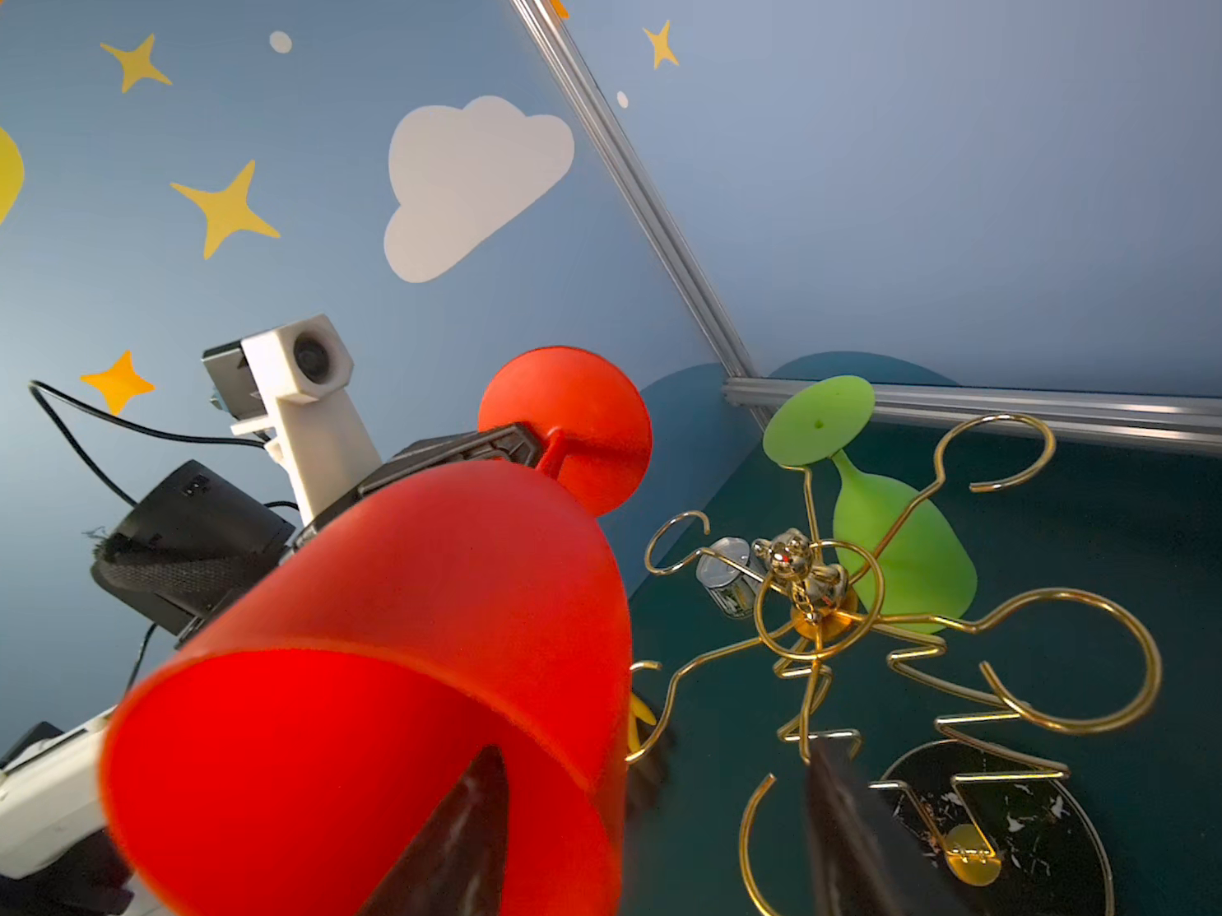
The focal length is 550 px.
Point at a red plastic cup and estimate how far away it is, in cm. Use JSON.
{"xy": [434, 635], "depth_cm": 8.0}
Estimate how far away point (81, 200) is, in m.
0.562
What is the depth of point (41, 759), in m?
0.349
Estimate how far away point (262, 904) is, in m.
0.105
